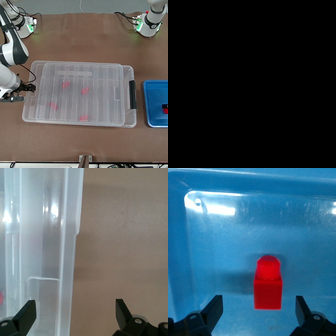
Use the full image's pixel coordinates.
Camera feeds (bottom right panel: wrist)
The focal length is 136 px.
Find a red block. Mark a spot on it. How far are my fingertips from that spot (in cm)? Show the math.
Where the fingertips would meet: at (258, 304), depth ≈ 16.4 cm
Red block: at (267, 287), depth ≈ 14.2 cm
Forward = object depth - fingertip depth = 14.2 - 16.4 = -2.2 cm
Right of the fingertips ≈ 1.1 cm
Down from the fingertips ≈ -2.7 cm
Total distance = sqrt(forward^2 + right^2 + down^2) = sqrt((-2.2)^2 + 1.1^2 + (-2.7)^2) = 3.7 cm
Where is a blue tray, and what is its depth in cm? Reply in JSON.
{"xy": [206, 255], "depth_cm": 16.4}
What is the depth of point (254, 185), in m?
0.13
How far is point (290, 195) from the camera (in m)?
0.14
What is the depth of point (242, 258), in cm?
16.6
